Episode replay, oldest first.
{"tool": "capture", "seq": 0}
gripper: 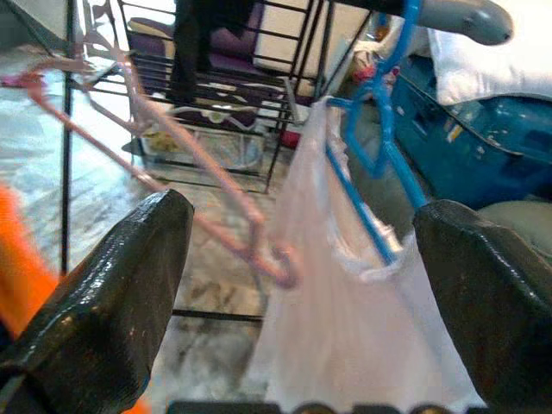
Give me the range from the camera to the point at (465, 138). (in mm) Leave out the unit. 787
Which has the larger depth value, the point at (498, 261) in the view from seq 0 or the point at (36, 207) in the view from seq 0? point at (36, 207) in the view from seq 0
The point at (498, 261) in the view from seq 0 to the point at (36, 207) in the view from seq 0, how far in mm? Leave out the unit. 1402
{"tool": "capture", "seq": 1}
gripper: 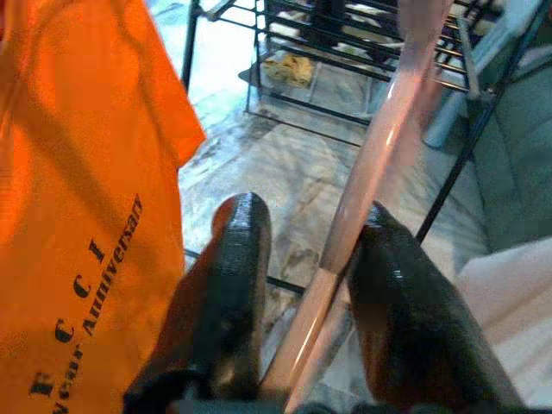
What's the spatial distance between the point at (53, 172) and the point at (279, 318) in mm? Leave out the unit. 707
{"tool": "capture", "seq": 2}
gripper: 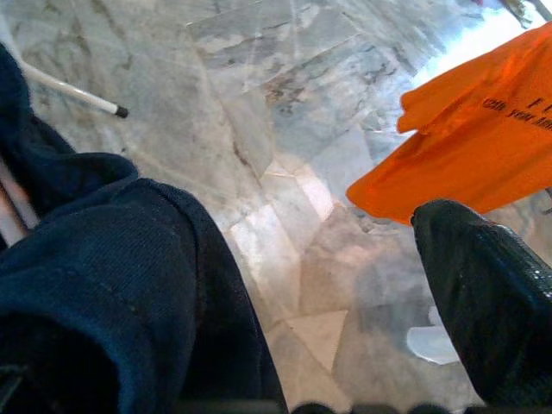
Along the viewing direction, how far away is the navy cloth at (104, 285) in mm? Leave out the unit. 58
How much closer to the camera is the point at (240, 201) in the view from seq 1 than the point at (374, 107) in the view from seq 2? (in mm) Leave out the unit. 1291
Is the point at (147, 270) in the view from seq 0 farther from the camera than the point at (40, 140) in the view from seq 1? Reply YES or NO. NO.
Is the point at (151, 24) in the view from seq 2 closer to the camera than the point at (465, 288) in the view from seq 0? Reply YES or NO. NO.
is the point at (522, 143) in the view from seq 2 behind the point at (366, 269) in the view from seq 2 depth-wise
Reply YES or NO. NO.
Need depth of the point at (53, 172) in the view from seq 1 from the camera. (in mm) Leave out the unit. 219
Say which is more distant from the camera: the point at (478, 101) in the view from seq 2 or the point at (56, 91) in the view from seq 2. point at (56, 91) in the view from seq 2
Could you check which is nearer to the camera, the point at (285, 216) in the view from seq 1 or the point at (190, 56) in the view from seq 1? point at (190, 56) in the view from seq 1
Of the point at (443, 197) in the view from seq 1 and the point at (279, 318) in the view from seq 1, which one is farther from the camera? point at (279, 318) in the view from seq 1
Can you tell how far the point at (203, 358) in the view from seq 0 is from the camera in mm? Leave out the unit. 850
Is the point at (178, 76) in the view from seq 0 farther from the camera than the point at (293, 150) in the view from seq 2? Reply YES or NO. NO.
